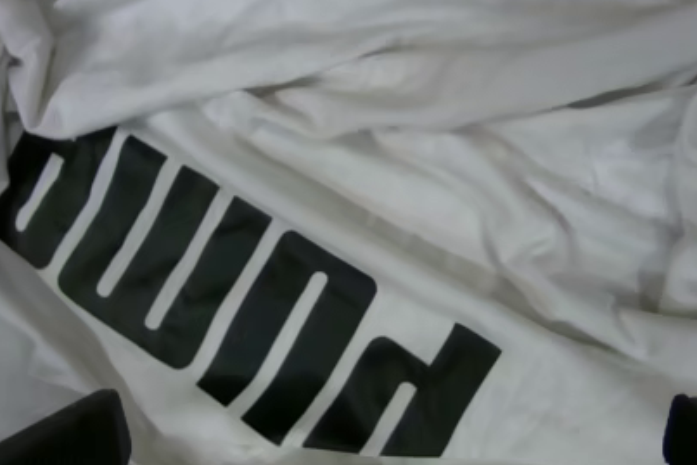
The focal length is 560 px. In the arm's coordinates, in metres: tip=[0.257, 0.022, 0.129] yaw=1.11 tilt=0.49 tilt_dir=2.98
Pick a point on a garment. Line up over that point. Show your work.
Garment: pixel (319, 180)
Going straight down, the gripper lands at: (462, 311)
Offset right in the picture ≈ -0.063 m
Offset up in the picture ≈ 0.055 m
Picture right, in the arm's axes = (cos(yaw), sin(yaw)) = (cos(1.11), sin(1.11)) = (0.445, 0.896)
Picture up, in the arm's axes = (-sin(yaw), cos(yaw)) = (-0.896, 0.445)
Move = offset right · picture right + offset up · picture up = -0.063 · (0.445, 0.896) + 0.055 · (-0.896, 0.445) = (-0.077, -0.032) m
Target = tip + move = (0.257, 0.022) + (-0.077, -0.032) = (0.180, -0.010) m
Distance to move = √((-0.077)² + (-0.032)²) = 0.083 m
Lined up to begin with (within 0.02 m)? 0.083 ≥ 0.02, so no
